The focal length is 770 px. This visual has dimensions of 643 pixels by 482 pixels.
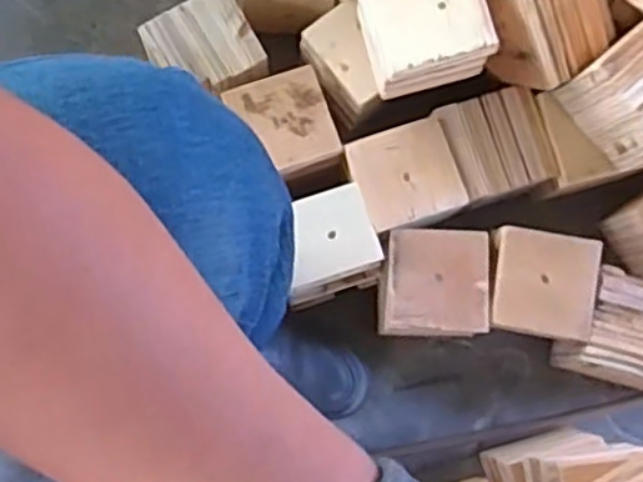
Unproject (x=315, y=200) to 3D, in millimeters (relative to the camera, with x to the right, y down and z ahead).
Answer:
(-7, -37, 708)

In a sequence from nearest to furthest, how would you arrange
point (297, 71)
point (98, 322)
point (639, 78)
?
point (98, 322), point (639, 78), point (297, 71)

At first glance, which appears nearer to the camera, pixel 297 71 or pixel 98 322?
pixel 98 322

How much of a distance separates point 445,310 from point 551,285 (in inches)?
3.89

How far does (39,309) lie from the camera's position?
0.211 m

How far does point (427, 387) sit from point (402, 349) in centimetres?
4.5

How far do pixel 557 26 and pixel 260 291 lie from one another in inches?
18.22

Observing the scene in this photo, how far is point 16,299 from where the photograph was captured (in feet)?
0.691

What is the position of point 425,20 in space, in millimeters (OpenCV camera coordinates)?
(83, -179, 642)

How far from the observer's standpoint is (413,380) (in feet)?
2.585

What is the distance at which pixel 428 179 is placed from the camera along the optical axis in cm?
71.9

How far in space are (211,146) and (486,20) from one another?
0.413 m

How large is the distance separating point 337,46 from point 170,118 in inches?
18.36

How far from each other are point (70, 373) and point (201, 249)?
0.287 feet

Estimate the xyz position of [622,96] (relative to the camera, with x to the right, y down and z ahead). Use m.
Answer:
(0.246, -0.118, 0.662)

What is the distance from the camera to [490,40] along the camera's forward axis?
2.120ft

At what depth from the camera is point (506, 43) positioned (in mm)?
707

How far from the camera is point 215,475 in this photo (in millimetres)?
219

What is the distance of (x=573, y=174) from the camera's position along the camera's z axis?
743 mm

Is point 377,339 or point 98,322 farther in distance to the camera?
point 377,339

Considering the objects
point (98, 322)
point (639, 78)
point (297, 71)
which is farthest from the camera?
point (297, 71)

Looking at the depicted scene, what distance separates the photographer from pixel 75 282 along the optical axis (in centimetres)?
21.7

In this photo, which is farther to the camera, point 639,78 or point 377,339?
point 377,339
